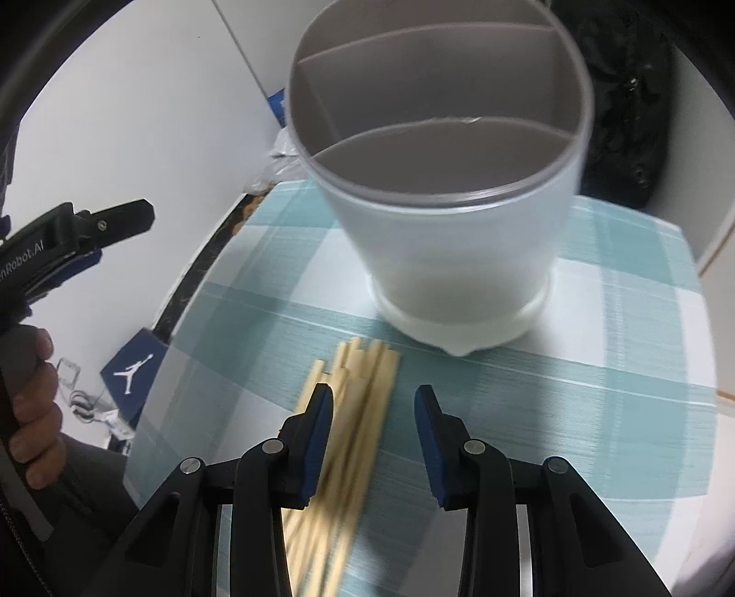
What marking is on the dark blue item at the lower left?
It has a white logo of a leaping figure.
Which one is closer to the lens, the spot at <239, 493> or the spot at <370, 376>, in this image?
The spot at <239, 493>, I think.
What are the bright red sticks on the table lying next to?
The sticks are pale tan, not red; they lie near a plastic container.
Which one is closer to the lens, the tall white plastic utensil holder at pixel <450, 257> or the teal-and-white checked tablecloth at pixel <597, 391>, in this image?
The tall white plastic utensil holder is nearer.
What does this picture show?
A black gripper is over a checked table surface with a bundle of thin wooden sticks and a divided plastic container, while a hand holds another black device at the left.
